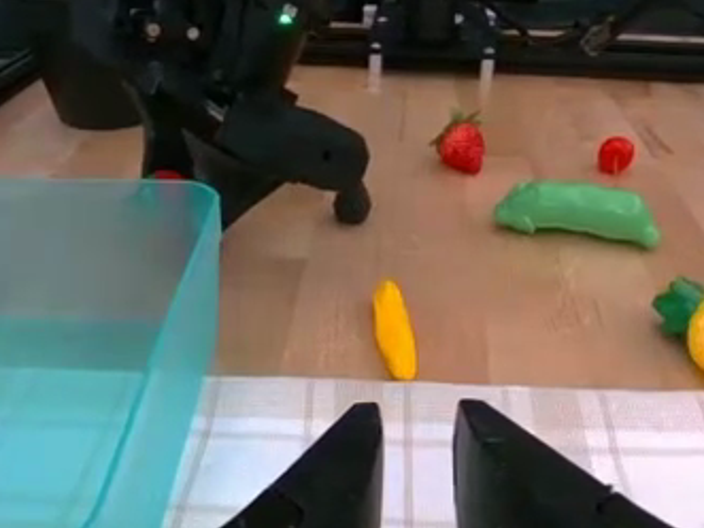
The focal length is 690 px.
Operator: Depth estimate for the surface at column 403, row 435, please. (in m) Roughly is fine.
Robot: Approximately 0.26 metres.
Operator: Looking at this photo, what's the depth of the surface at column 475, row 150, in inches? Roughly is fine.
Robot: Depth: 19 inches.
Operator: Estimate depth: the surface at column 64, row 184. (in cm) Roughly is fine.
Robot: I'd say 30 centimetres.
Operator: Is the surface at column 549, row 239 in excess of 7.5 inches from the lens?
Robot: yep
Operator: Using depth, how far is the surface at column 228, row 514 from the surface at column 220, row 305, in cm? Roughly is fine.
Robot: That's roughly 14 centimetres.
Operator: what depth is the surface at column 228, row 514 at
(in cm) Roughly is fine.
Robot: Approximately 23 centimetres.
